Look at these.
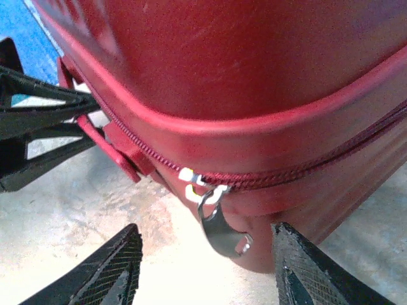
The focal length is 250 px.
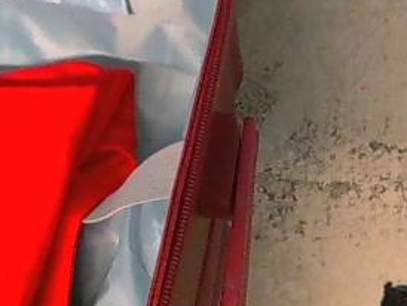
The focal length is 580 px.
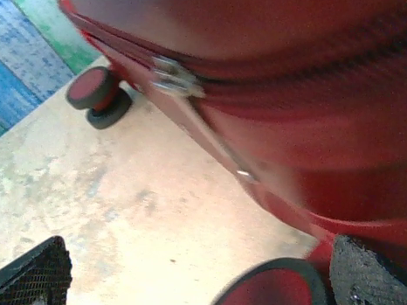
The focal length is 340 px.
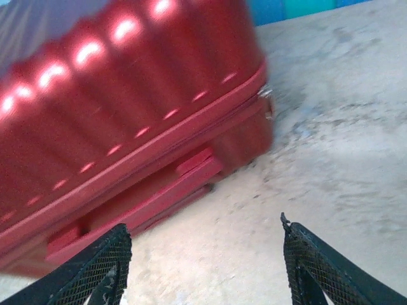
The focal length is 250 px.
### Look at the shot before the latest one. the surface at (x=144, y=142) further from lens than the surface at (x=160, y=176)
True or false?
true

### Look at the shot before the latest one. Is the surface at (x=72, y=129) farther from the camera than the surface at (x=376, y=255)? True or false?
true

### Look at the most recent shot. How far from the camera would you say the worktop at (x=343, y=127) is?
Roughly 33 cm.

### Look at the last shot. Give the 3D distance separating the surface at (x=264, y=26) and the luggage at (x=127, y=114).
Best guess: 44 cm.

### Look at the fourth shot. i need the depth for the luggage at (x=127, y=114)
I'd say 21 cm.

